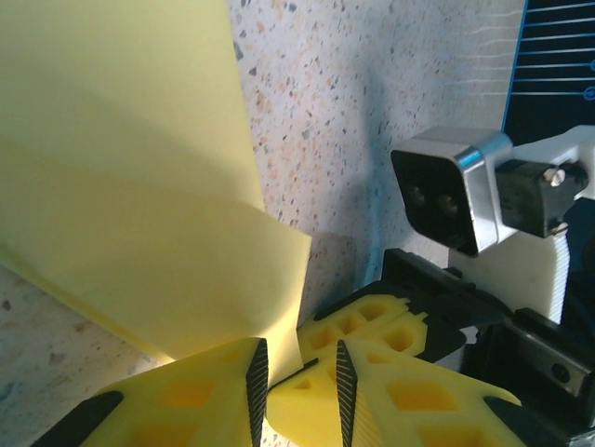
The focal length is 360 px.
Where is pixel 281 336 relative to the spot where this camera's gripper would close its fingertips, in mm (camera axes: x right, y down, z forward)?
(-7, 5, 31)

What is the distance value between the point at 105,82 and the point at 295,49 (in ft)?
0.208

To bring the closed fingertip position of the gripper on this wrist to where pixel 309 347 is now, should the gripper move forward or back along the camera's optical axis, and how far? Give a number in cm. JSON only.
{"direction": "forward", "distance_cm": 4.5}

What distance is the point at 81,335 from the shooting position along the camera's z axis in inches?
3.02

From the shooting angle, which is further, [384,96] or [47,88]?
[384,96]

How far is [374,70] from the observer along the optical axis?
6.28 inches

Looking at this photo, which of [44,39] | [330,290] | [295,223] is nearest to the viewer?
[44,39]

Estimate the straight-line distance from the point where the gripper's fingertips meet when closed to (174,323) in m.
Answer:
0.035

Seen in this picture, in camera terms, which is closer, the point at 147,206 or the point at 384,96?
the point at 147,206

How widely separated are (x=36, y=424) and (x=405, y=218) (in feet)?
0.678

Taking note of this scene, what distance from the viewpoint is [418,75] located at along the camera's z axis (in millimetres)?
204

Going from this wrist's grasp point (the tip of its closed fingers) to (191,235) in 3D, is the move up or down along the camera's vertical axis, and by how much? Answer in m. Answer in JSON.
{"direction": "up", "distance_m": 0.031}

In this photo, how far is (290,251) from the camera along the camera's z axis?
0.119 m

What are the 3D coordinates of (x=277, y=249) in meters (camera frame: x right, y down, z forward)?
(-0.006, 0.008, 0.115)

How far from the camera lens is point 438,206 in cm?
13.7

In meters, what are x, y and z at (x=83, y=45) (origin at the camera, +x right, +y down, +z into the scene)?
(-0.040, -0.033, 0.066)

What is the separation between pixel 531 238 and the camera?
0.129 m

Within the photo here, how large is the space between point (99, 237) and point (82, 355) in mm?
26

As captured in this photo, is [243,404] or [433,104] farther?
[433,104]

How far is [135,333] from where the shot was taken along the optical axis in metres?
0.087

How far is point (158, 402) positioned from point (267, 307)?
0.056 m

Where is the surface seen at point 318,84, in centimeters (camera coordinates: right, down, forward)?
(0.7, -4.9, 12.8)

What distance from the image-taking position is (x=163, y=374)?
70mm

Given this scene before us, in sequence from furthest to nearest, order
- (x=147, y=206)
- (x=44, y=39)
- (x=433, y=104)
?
(x=433, y=104) → (x=147, y=206) → (x=44, y=39)

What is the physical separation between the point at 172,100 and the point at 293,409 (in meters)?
0.103

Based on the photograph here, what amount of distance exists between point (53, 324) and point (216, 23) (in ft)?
0.253

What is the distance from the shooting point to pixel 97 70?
0.069m
